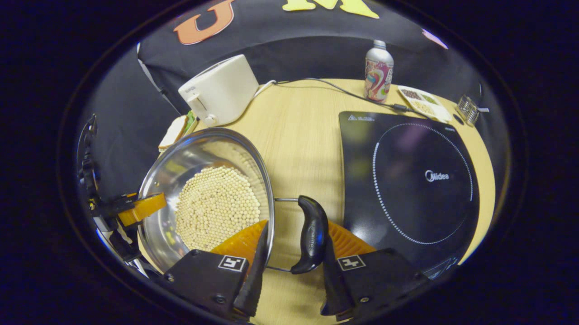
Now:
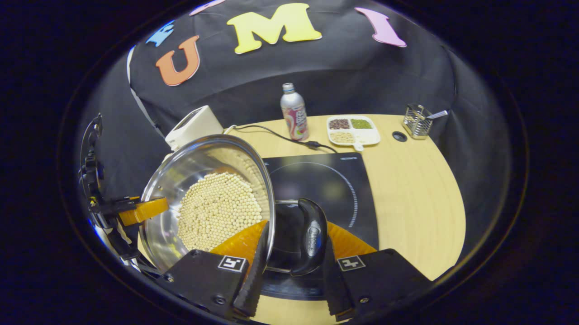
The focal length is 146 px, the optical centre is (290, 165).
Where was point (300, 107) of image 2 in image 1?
[392, 65]
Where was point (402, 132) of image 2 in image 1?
[458, 116]
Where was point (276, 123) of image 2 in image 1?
[338, 81]
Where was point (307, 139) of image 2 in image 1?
[387, 102]
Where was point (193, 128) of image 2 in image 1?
[224, 74]
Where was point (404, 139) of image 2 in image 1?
[461, 122]
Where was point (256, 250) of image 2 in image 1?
on the gripper
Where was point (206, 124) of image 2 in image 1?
[240, 73]
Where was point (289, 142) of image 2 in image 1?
[367, 104]
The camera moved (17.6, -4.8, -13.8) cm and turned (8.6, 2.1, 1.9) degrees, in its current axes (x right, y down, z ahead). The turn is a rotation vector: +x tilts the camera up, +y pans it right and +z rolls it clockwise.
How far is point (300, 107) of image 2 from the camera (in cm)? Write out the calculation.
In image 1: (392, 65)
Lens distortion: too large to triangulate
Depth by eye ~ 35.9 cm
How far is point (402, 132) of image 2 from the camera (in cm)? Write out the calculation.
In image 1: (458, 116)
Lens distortion: too large to triangulate
Depth by eye ~ 36.2 cm
